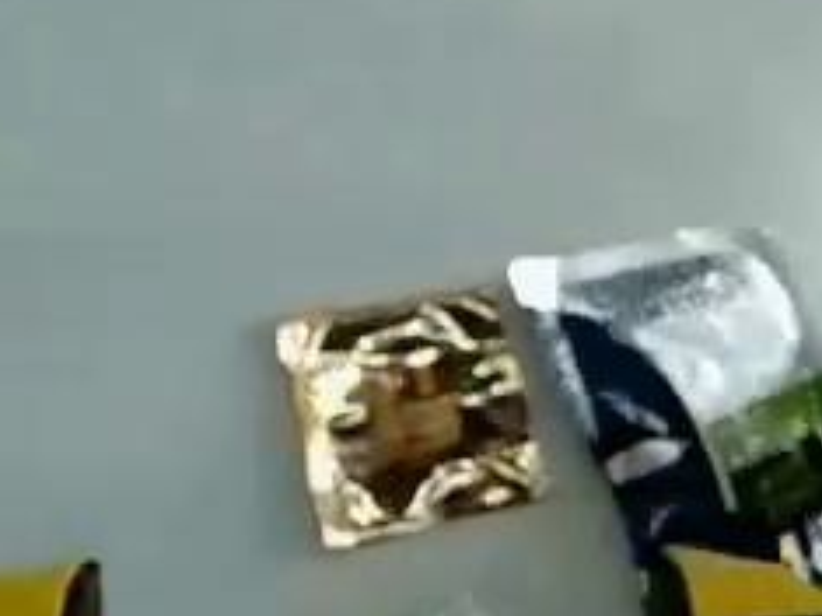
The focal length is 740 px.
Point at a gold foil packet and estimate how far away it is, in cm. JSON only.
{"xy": [404, 386], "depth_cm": 19.1}
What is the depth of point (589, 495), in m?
0.184
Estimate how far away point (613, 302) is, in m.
0.213
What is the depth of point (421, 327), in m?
0.201
